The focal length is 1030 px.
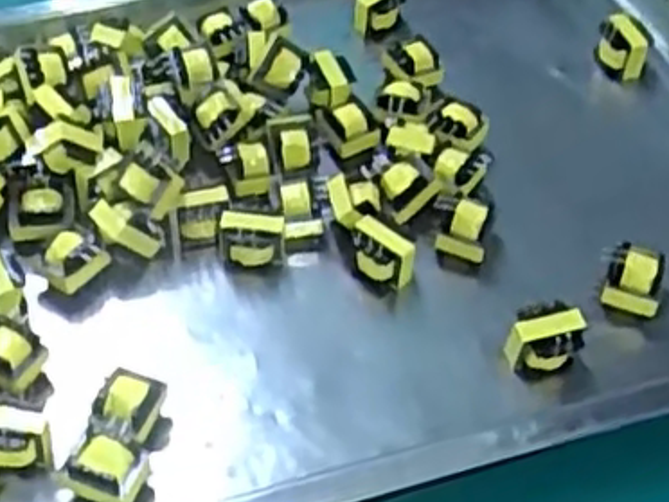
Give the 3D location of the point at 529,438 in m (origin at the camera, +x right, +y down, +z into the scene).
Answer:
(0.061, 0.059, 0.329)

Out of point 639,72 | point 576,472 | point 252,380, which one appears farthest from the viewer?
point 639,72

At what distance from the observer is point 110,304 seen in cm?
40.2

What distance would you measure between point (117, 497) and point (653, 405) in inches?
6.84

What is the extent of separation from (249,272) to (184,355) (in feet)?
0.15

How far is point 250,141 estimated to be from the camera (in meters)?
0.43

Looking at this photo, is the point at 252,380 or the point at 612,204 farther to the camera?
the point at 612,204

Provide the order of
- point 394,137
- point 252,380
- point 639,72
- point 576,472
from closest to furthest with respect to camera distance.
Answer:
point 576,472 < point 252,380 < point 394,137 < point 639,72

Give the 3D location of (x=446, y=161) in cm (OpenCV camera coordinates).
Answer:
(4.5, -3.6, 41.7)

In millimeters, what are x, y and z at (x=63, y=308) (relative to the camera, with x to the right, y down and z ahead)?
(-107, 23, 401)

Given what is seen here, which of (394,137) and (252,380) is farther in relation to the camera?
(394,137)

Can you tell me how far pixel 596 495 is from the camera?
32.9cm

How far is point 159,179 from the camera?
1.276 ft

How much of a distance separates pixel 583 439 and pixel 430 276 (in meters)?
0.10

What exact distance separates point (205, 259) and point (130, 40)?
110 millimetres

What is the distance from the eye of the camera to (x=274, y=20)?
0.47 metres

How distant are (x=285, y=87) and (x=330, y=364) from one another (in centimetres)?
13.2

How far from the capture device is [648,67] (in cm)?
47.4

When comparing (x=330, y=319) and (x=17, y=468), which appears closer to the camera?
(x=17, y=468)

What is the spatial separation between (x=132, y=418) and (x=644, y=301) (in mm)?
187

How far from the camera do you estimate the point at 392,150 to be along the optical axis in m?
0.41

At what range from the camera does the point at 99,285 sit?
0.40 m

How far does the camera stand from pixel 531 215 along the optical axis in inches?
16.70
